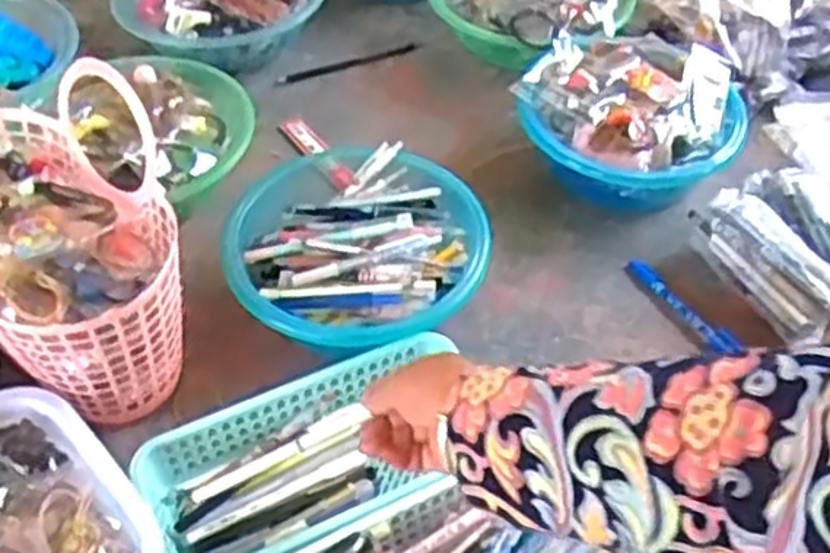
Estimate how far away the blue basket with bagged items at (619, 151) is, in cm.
99.1
